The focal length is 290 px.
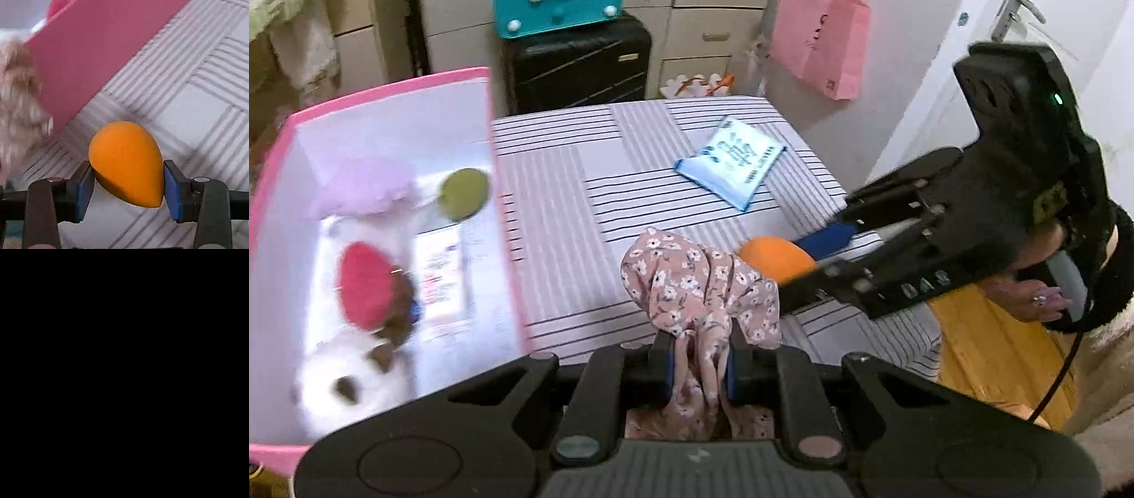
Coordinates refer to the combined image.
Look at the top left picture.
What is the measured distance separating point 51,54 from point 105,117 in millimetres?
86

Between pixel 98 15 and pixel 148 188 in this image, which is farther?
pixel 98 15

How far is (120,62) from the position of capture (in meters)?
0.317

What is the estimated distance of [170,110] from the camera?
27.3 cm

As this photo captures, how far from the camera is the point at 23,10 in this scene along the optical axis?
0.397 m

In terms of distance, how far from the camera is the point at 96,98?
313 mm

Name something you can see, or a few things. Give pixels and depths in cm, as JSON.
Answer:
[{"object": "orange teardrop makeup sponge", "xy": [126, 168], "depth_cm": 14.3}, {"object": "pink storage box", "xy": [115, 25], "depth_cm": 28.3}]

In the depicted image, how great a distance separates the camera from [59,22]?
0.775 ft

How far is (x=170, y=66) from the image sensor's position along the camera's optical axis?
0.989 feet

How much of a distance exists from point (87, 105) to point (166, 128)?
0.095m

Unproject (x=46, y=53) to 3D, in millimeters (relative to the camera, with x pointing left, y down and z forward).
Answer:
(69, -62, 244)

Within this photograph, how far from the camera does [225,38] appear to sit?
0.297 m

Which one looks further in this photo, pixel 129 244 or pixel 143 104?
pixel 143 104

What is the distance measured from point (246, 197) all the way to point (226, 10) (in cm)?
28.7

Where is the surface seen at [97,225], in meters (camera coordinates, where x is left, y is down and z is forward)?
(0.023, 0.087, 0.237)

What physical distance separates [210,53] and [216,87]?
4.6cm

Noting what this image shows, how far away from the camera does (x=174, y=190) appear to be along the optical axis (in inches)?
4.76

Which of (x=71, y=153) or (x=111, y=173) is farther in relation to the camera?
(x=71, y=153)
